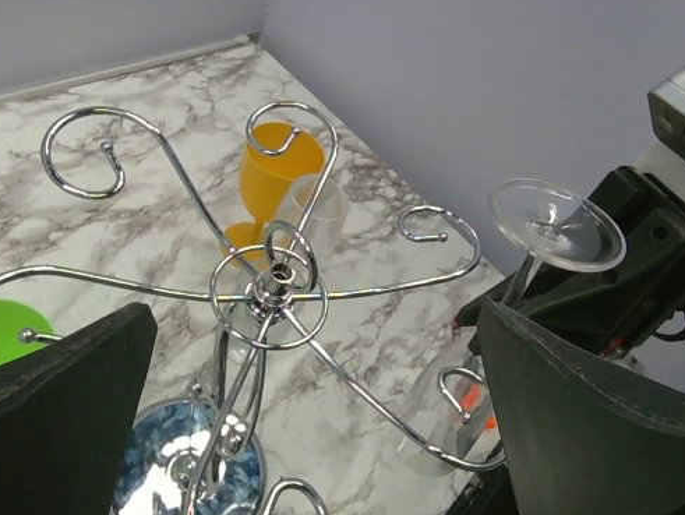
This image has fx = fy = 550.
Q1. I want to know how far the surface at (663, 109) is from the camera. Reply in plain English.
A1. The distance between the lens and the surface at (663, 109) is 27.4 centimeters.

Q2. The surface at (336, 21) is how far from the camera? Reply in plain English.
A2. The depth of the surface at (336, 21) is 86.5 centimeters.

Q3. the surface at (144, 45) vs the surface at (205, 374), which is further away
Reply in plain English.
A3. Measured from the camera, the farther of the surface at (144, 45) and the surface at (205, 374) is the surface at (144, 45).

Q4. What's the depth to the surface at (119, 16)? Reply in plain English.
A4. The surface at (119, 16) sits 73.3 centimeters from the camera.

